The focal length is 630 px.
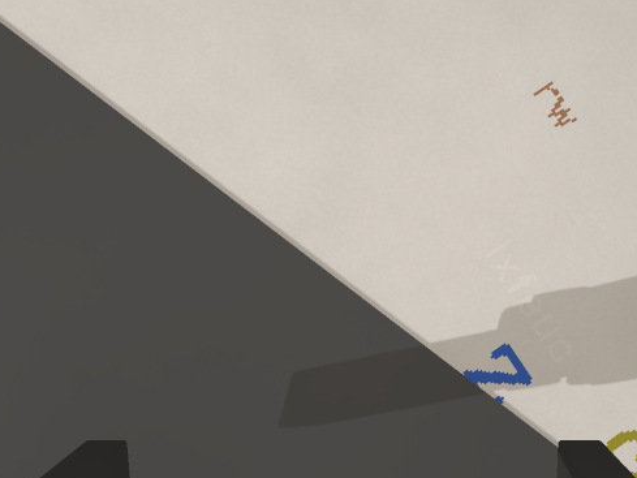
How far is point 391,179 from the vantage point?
13.9 centimetres

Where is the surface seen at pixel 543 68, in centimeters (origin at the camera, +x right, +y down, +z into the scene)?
(5.1, -3.8, 13.8)

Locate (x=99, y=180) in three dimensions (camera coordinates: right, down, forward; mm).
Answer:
(-47, -13, 140)

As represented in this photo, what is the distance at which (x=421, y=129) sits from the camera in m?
0.139

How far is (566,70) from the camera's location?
0.138m

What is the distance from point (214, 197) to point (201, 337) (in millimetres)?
31

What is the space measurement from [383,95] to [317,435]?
77 mm

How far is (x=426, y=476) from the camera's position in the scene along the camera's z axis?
0.452 feet

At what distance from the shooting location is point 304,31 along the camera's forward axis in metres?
0.140

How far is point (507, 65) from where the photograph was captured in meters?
0.139

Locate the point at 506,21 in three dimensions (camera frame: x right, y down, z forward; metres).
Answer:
(0.042, -0.049, 0.139)

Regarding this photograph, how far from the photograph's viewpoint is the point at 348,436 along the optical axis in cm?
13.8

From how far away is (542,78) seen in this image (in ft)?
0.454

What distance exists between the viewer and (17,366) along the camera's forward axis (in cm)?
14.0
